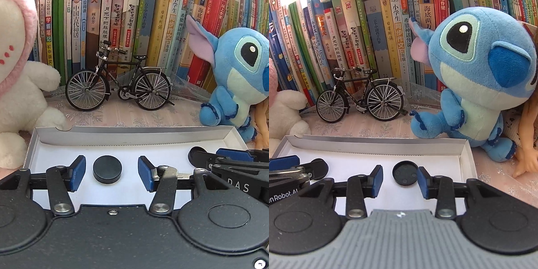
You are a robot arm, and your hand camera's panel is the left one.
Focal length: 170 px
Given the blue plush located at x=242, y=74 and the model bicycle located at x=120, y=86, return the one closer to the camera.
The blue plush.
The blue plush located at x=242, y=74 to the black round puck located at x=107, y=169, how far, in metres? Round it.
0.22 metres.
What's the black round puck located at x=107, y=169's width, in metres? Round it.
0.03 metres.
